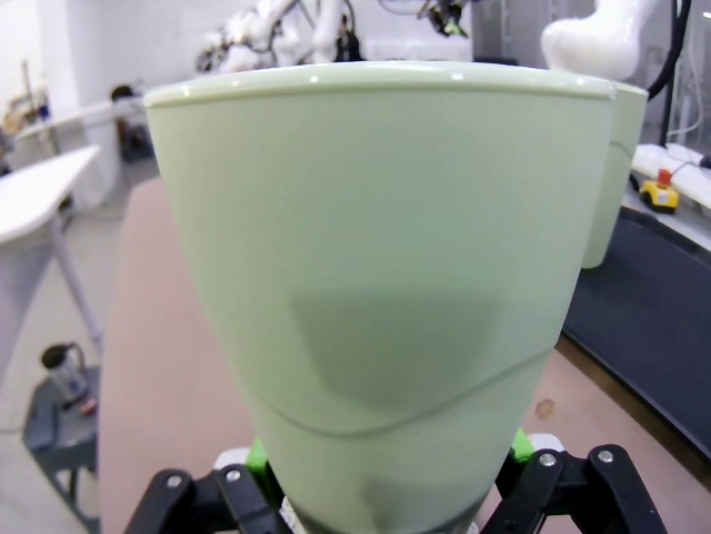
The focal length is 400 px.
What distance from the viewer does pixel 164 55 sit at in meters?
3.360

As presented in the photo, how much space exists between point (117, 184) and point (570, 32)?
388.9 cm

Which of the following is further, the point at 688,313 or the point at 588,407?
the point at 688,313

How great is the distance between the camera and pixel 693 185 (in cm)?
76.1

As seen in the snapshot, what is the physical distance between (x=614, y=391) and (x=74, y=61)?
3.713 meters

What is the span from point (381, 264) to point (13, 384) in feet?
6.727

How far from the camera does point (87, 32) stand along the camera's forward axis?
2.606 meters

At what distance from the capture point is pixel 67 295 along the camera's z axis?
6.254 feet

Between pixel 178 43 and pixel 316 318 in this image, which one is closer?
pixel 316 318

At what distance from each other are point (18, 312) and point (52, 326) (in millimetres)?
406

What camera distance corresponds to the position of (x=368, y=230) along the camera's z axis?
54mm

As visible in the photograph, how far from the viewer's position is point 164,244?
0.384m

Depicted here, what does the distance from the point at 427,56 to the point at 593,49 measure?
1586mm

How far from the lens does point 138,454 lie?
0.597 ft

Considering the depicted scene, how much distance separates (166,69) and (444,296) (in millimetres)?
4379

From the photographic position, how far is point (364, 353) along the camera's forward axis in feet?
0.214

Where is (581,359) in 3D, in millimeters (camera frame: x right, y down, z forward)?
(145, 55, 229)

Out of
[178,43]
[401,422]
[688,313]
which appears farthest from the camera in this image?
[178,43]

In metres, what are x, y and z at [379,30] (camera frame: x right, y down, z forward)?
(0.139, -1.367, 2.010)

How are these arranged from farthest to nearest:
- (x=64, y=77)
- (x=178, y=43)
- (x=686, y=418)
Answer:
(x=178, y=43)
(x=64, y=77)
(x=686, y=418)

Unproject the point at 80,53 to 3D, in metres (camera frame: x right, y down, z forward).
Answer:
(-2.302, -1.846, 2.499)

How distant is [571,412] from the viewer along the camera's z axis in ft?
0.644

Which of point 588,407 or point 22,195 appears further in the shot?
point 22,195
